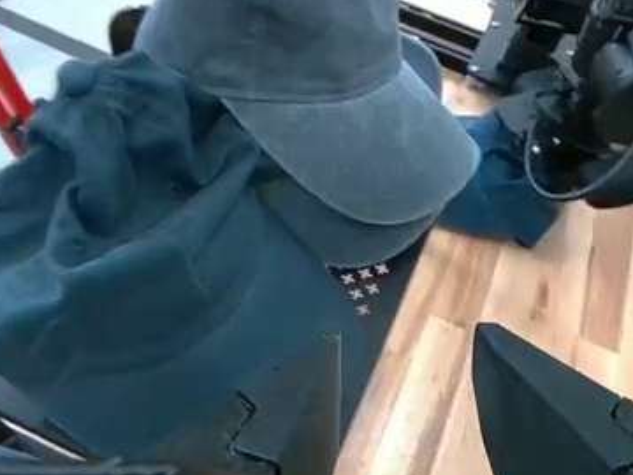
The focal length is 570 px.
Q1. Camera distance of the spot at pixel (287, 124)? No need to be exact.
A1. 290 millimetres.

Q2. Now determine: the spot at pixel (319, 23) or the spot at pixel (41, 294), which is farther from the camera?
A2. The spot at pixel (319, 23).

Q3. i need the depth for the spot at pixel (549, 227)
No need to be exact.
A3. 573 millimetres.

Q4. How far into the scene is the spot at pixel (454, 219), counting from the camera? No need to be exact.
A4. 577 millimetres.

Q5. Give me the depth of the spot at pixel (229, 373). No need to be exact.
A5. 253 millimetres.

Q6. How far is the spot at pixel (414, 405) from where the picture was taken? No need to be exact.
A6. 465 millimetres.

